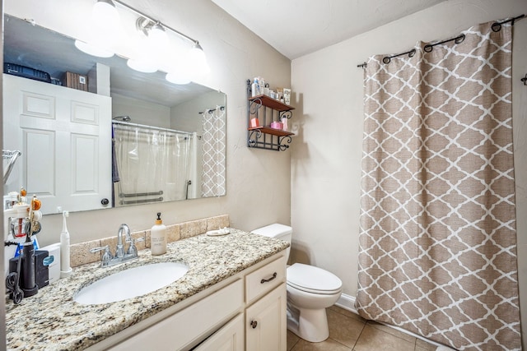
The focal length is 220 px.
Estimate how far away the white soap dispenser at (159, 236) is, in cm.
105.8
